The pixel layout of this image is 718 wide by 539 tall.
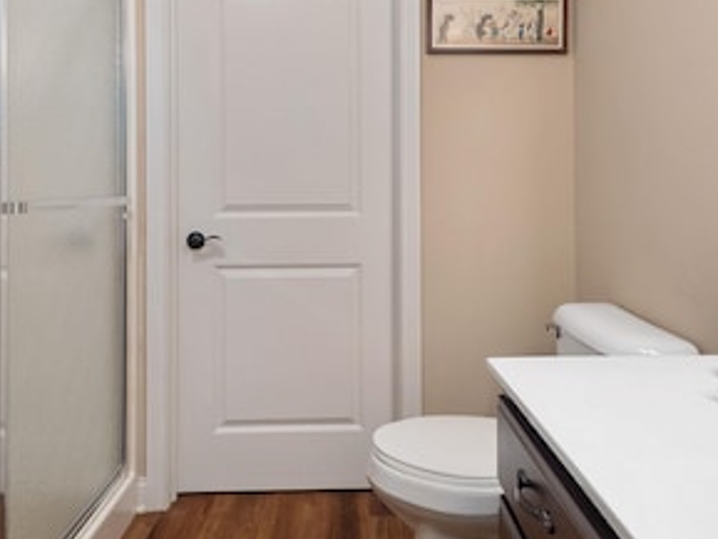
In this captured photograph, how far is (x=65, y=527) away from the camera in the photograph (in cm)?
175

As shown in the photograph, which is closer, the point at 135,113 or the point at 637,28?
the point at 637,28

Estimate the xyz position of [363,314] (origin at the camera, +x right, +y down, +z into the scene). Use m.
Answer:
(0.02, 0.13, 2.20)

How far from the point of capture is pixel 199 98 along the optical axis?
2041 mm

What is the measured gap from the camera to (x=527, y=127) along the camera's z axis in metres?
2.05

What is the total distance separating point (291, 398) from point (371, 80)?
1.15m

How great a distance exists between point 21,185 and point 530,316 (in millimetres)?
1603

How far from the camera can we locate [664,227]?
151 cm

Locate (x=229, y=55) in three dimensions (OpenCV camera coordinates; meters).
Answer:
(-0.45, -0.75, 2.02)

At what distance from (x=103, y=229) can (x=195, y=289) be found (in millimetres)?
394

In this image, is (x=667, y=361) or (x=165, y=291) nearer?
(x=667, y=361)

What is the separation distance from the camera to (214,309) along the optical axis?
218 centimetres

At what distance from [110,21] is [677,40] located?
1653mm

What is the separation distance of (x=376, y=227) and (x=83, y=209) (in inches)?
37.2

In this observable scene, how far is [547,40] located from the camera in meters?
1.99

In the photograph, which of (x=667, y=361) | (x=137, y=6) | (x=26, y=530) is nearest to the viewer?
(x=667, y=361)

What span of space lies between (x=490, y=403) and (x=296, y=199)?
3.19 feet

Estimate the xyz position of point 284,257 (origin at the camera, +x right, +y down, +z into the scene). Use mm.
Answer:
(-262, -65, 2157)

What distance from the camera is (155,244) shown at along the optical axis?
2055 millimetres

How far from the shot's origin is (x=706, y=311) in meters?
1.36

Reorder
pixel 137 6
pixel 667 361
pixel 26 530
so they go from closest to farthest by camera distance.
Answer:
pixel 667 361, pixel 26 530, pixel 137 6

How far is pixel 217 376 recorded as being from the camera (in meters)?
2.21
